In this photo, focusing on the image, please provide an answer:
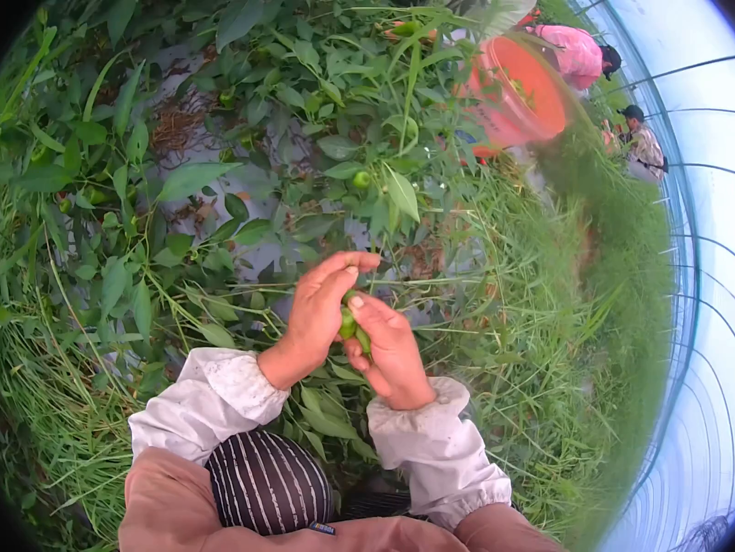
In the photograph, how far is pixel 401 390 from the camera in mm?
294

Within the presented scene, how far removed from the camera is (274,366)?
0.267 metres

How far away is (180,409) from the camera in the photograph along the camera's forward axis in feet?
0.710

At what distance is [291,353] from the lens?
26.9 cm

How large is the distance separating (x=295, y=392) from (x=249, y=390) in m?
0.099

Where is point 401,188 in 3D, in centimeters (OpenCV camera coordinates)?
(2.6, -6.9, 21.4)

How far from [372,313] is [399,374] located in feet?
0.237

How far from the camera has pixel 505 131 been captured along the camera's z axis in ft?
1.868

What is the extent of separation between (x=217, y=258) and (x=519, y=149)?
41.50 inches

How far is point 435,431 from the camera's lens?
26.8cm

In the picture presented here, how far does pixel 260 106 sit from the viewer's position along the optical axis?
28.6cm

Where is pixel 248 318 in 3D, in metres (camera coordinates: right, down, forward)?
(-0.190, 0.068, 0.421)

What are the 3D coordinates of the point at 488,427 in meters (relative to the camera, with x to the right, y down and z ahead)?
(0.301, 0.378, 0.585)

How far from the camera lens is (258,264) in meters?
0.520

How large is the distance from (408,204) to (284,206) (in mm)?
181

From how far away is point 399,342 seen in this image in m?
0.291

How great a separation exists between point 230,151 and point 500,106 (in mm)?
565
